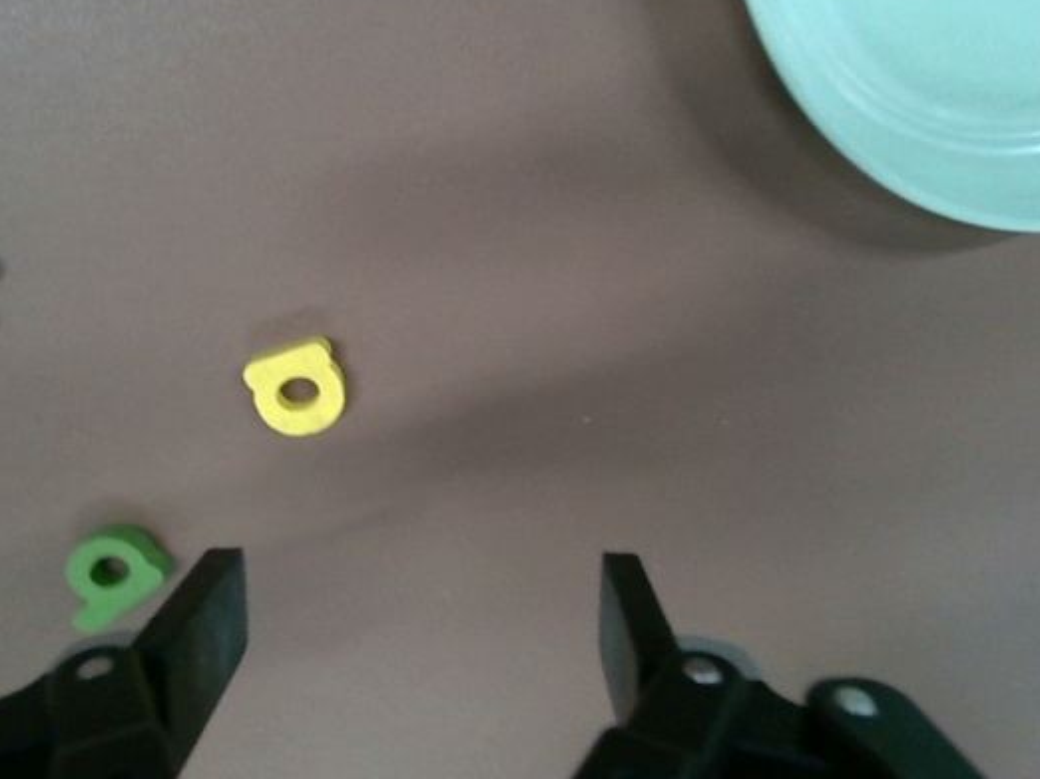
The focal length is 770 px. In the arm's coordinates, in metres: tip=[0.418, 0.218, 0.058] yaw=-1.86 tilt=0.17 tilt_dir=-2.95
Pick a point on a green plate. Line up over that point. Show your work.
Green plate: at (953, 0)
Spot straight below the gripper: (421, 445)
Error right in the picture ≈ 0.141 m
Error up in the picture ≈ 0.123 m
Picture right, in the arm's axes = (cos(yaw), sin(yaw)) = (cos(-1.86), sin(-1.86)) = (-0.285, -0.958)
Picture up, in the arm's axes = (-sin(yaw), cos(yaw)) = (0.958, -0.285)
Move = error right × picture right + error up × picture up = 0.141 × (-0.285, -0.958) + 0.123 × (0.958, -0.285) = (0.078, -0.170) m
Target = tip + move = (0.418, 0.218) + (0.078, -0.170) = (0.496, 0.048) m
Length of the move = √(0.078² + (-0.170)²) = 0.187 m
Lined up to begin with (within 0.02 m)? 0.187 ≥ 0.02, so no
